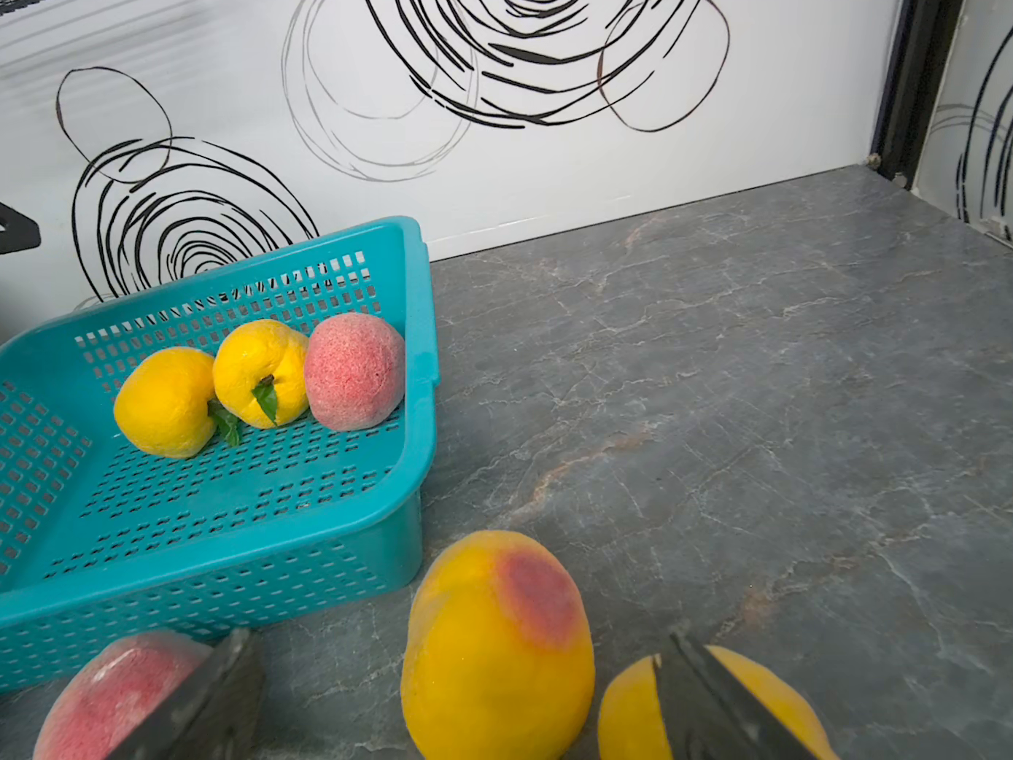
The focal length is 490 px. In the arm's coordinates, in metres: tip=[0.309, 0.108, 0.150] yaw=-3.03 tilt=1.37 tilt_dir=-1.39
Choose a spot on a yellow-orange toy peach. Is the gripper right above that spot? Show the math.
Yellow-orange toy peach: at (494, 626)
Going straight down, the gripper lands at: (561, 748)
Gap right in the image: about -0.014 m
Gap up in the image: about 0.027 m
Image right, in the arm's axes = (cos(yaw), sin(yaw)) = (cos(-3.03), sin(-3.03)) = (-0.994, -0.111)
Image up, in the arm's axes = (-sin(yaw), cos(yaw)) = (0.111, -0.994)
Move = gap right * image right + gap up * image up = -0.014 * (-0.994, -0.111) + 0.027 * (0.111, -0.994) = (0.017, -0.025) m
Target = tip + move = (0.309, 0.108) + (0.017, -0.025) = (0.326, 0.083) m
Length of the move = sqrt(0.017^2 + (-0.025)^2) = 0.030 m
Lined up (within 0.02 m)? 0.030 >= 0.02, so no
